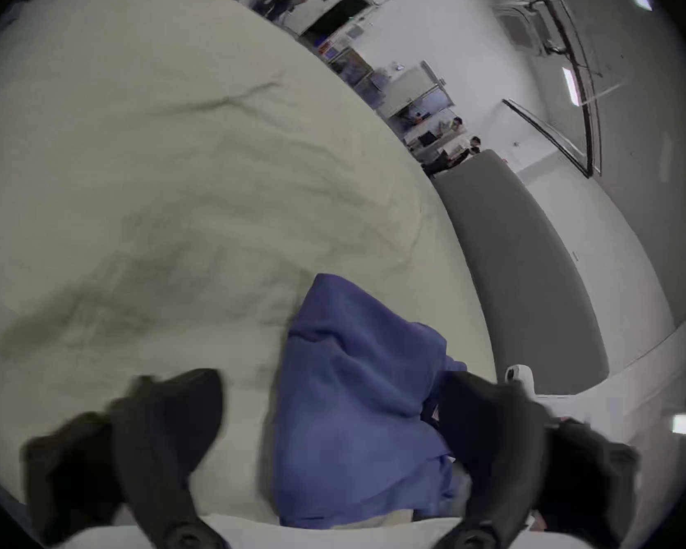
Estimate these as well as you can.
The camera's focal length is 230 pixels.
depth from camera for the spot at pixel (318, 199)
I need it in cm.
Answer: 26.6 centimetres
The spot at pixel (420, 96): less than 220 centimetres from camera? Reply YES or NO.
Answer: NO
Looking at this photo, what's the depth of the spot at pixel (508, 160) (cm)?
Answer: 628.3 centimetres
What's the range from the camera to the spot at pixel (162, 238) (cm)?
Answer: 11.6 centimetres
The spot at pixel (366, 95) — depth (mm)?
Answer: 4923 millimetres
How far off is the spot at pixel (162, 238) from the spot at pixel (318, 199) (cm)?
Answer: 18.4 centimetres
